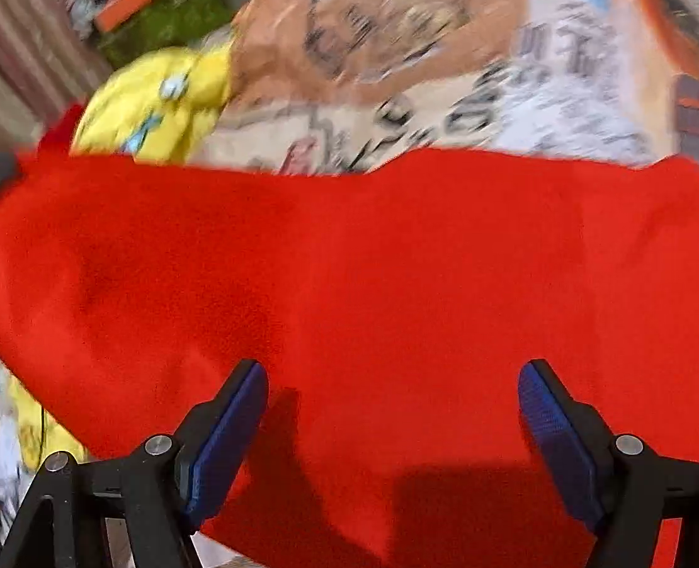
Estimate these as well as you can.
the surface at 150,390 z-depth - 5 inches.
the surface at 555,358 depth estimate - 5 inches.
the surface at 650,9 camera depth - 11 inches.
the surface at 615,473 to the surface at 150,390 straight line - 6 inches.
